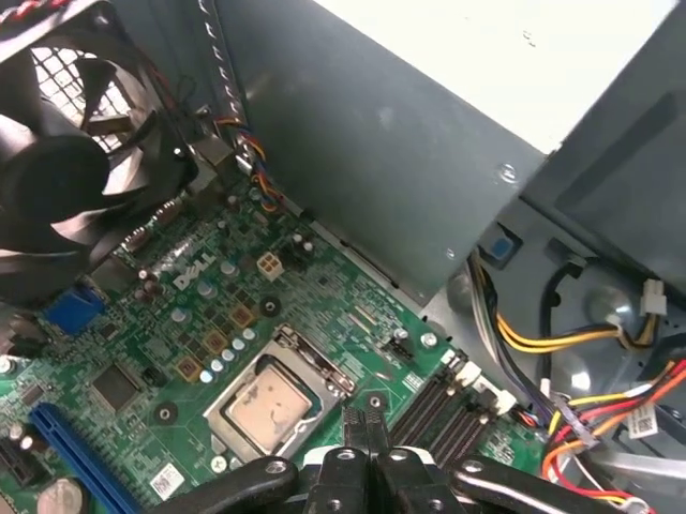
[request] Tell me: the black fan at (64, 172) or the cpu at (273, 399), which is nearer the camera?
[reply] The black fan
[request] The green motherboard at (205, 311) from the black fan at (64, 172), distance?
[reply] 10.4cm
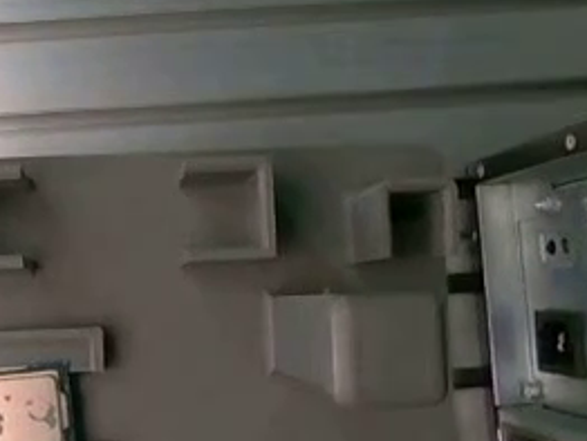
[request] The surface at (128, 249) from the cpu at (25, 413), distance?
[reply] 7.8cm
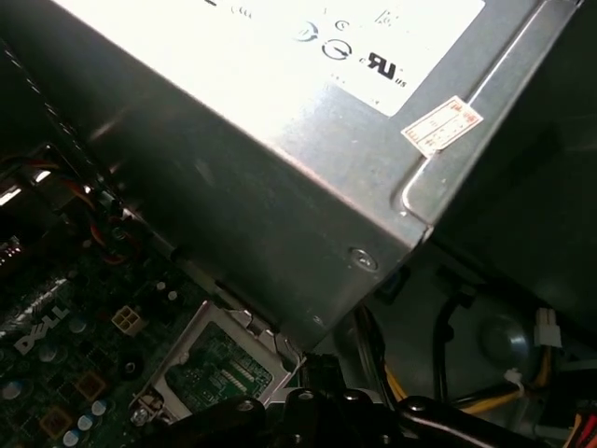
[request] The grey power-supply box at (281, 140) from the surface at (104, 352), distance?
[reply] 16.2cm
